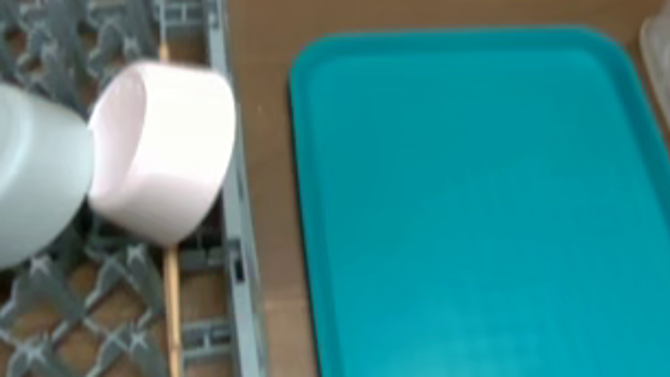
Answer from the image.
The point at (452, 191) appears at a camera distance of 0.553 m.
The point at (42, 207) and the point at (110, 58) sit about 0.193 m from each other.
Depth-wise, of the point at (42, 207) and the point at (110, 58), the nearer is the point at (42, 207).
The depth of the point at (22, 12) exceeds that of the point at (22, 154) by 0.174 m.
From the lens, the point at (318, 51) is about 0.605 m away.
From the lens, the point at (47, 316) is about 0.484 m away.
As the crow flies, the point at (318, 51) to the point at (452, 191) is 0.165 m.
